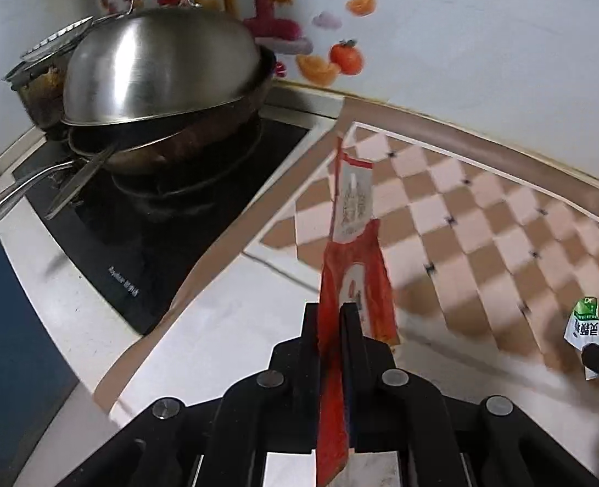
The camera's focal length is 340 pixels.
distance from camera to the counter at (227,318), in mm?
About 359 millimeters from the camera.
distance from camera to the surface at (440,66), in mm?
About 419 millimeters from the camera.
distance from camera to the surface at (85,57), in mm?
About 309 millimeters from the camera.
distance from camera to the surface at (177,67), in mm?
About 321 millimeters from the camera.
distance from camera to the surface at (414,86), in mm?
About 470 millimeters from the camera.
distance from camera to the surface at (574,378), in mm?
About 250 millimeters from the camera.
